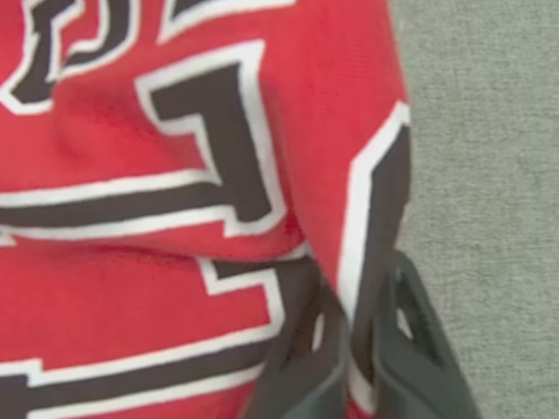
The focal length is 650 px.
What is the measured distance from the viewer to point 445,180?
0.195 metres

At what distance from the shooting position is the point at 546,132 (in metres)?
0.205

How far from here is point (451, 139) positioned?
0.658 ft

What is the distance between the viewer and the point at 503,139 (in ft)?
0.664

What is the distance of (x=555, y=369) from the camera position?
6.89 inches
